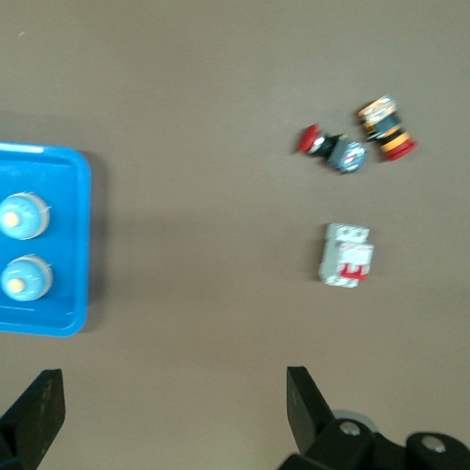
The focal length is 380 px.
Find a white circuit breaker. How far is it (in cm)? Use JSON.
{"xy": [347, 258], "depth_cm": 46.0}
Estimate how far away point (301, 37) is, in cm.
47.8
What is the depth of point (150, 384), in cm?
57.5
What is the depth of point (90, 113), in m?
0.508
